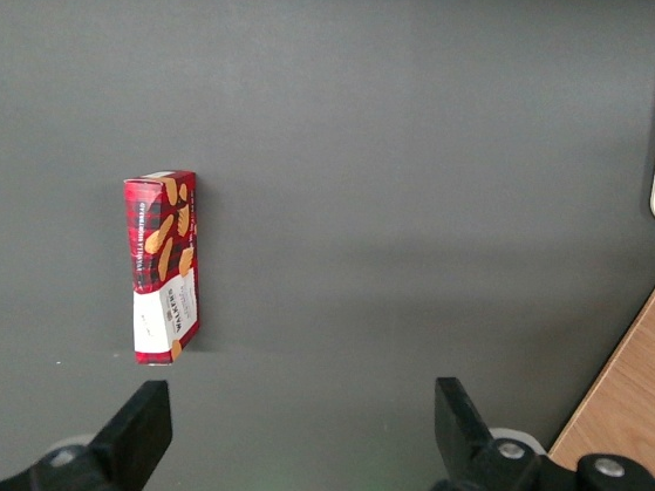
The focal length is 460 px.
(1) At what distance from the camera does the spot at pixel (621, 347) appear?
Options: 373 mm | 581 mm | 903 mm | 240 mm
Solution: 581 mm
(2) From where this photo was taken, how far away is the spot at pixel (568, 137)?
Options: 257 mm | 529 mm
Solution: 529 mm
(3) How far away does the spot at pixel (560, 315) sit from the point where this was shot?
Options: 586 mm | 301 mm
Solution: 586 mm
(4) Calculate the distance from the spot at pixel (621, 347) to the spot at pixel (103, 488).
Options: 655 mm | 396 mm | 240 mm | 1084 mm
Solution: 655 mm
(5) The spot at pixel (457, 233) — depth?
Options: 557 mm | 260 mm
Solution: 557 mm
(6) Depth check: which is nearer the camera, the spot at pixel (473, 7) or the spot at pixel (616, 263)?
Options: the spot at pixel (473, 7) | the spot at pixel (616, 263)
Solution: the spot at pixel (473, 7)
